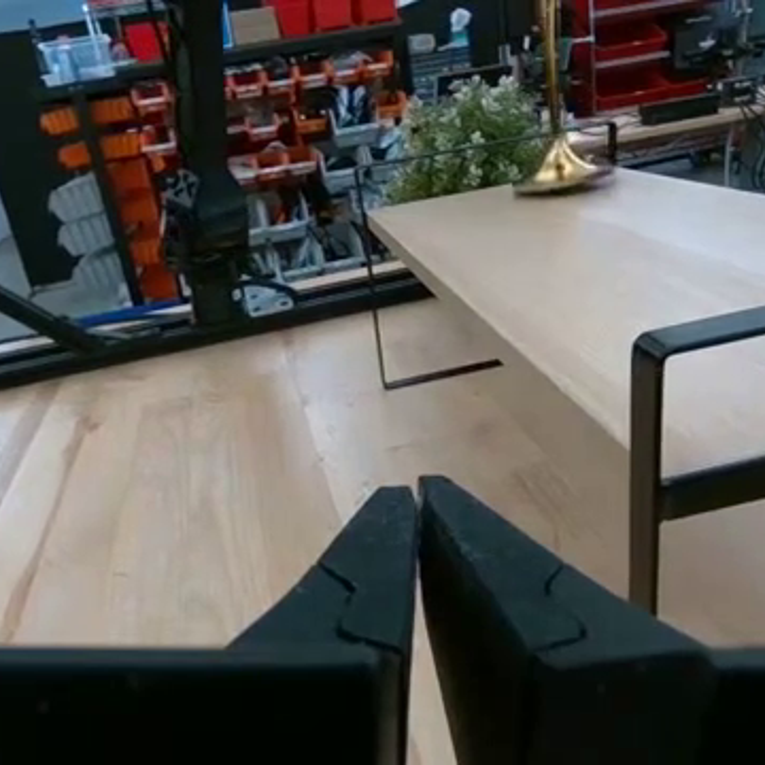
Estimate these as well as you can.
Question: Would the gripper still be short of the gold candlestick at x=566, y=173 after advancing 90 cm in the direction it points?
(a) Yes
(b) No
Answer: (b) No

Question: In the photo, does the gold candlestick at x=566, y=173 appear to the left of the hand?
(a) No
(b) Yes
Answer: (a) No

